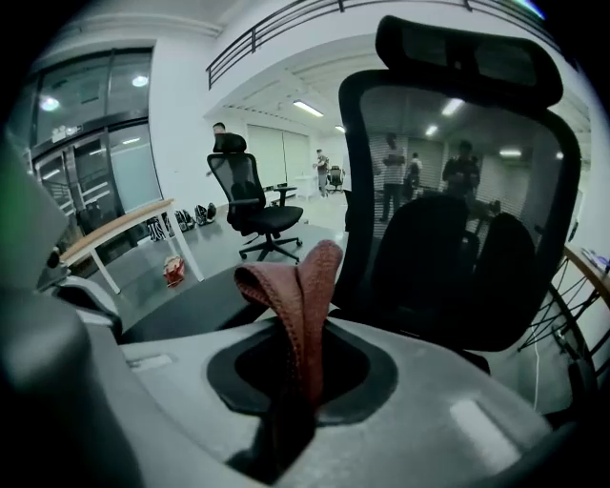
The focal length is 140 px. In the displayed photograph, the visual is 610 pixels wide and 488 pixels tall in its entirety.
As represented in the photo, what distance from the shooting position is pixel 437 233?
186mm

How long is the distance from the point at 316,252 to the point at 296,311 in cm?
4.4

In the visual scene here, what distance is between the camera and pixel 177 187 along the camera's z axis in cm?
226.3

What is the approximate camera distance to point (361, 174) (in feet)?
0.762

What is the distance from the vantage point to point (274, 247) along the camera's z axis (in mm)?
1302

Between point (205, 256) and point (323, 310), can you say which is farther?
point (205, 256)

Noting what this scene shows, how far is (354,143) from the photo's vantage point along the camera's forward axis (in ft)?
0.736

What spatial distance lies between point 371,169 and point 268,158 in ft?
15.771

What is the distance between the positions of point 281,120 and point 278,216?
481.5cm

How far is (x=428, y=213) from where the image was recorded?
0.618 feet

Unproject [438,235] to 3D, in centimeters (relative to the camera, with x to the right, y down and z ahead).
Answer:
(21.5, -1.8, 18.5)

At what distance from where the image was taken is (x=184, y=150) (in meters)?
2.104

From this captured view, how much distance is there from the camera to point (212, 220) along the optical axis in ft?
8.434

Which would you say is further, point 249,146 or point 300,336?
point 249,146

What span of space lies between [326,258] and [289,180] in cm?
557.7

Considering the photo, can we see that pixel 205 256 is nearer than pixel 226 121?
Yes

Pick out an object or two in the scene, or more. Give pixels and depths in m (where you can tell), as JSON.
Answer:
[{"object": "office chair", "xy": [457, 238]}, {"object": "red cloth", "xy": [300, 286], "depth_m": 0.098}]

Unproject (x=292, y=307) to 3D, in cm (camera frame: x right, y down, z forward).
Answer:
(-0.9, 3.9, 8.8)
